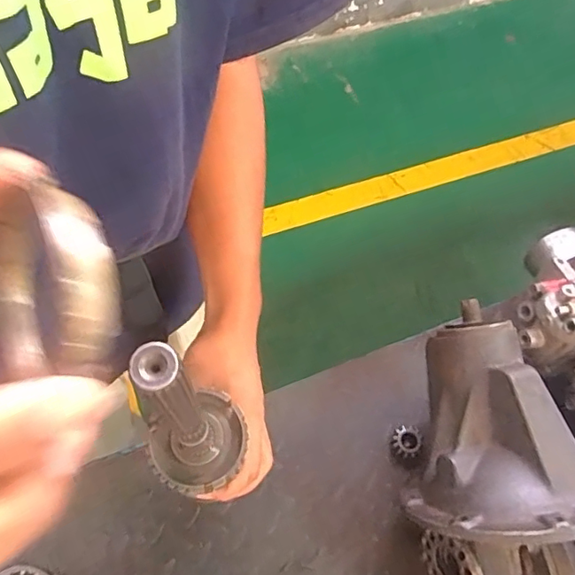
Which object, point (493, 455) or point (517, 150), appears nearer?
point (493, 455)

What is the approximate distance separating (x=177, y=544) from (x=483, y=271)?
117.3cm

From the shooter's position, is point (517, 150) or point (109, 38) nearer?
point (109, 38)

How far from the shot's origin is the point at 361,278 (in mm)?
1637

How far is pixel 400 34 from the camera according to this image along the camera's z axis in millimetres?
2001

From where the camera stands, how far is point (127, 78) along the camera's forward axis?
26.3 cm

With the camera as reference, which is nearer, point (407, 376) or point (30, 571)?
point (30, 571)

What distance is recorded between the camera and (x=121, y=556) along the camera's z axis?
533 millimetres

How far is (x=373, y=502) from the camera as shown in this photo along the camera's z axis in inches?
22.53

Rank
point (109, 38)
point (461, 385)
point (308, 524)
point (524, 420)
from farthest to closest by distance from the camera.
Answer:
point (308, 524) → point (461, 385) → point (524, 420) → point (109, 38)

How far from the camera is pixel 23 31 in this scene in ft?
0.69

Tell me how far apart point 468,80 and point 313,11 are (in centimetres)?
193.1

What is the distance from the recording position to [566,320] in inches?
20.27

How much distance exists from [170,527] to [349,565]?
19.5 cm

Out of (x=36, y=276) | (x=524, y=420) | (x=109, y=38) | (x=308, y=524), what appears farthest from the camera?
(x=308, y=524)

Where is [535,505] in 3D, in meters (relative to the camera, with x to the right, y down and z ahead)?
(0.202, 0.178, 0.427)

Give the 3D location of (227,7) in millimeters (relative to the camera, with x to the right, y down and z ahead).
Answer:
(-34, -157, 293)

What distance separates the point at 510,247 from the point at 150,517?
4.209 ft

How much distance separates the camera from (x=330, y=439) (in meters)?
0.59

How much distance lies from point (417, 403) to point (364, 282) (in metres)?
1.04

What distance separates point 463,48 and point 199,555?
6.761 ft

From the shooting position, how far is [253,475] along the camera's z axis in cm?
38.8

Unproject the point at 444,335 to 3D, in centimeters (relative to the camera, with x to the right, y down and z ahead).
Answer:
(15.9, 4.9, 53.2)
